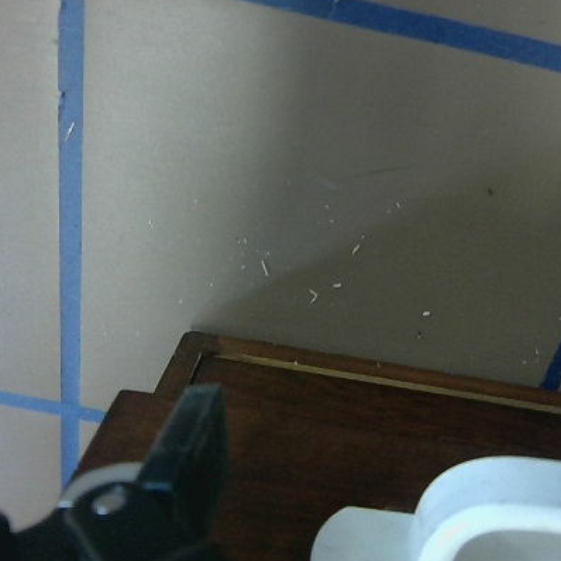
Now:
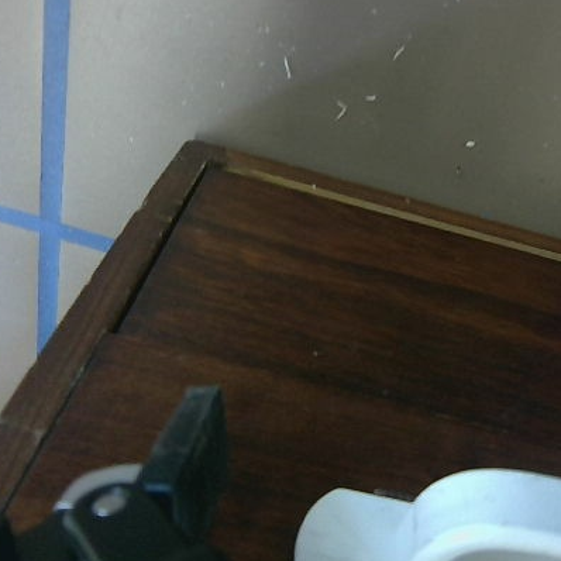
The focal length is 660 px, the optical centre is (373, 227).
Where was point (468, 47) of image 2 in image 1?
[413, 241]
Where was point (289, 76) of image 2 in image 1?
[267, 274]
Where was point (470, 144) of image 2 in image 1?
[426, 314]
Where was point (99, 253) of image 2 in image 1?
hidden
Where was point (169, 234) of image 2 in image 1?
hidden
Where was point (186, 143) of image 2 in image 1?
[185, 334]
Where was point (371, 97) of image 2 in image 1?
[337, 285]
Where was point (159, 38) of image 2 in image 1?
[157, 255]
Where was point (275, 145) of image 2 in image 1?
[261, 329]
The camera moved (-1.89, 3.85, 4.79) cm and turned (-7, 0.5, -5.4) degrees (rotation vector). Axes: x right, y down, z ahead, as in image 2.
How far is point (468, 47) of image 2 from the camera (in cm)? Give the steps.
Same point in image 1: (413, 241)
Lens distortion: small
Without the rotation = (413, 241) rotated by (7, -0.5, 5.4) degrees = (410, 164)
Parallax in y = 164 - 47 = 117 px
Pixels from centre = 164 - 227 = -63 px
Depth = (focal length * move down - pixels from centre * move ahead) / parallax = (660 * 3.85 - (-63) * 4.79) / 117 = (2541 - (-301.77)) / 117 = 2842.77 / 117 = 24.3 cm
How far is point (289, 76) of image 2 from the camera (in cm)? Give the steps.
Same point in image 1: (267, 274)
Lens distortion: small
Without the rotation = (267, 274) rotated by (7, -0.5, 5.4) degrees = (261, 183)
Parallax in y = 183 - 76 = 107 px
Pixels from centre = 183 - 227 = -44 px
Depth = (focal length * move down - pixels from centre * move ahead) / parallax = (660 * 3.85 - (-44) * 4.79) / 107 = (2541 - (-210.76)) / 107 = 2751.76 / 107 = 25.7 cm
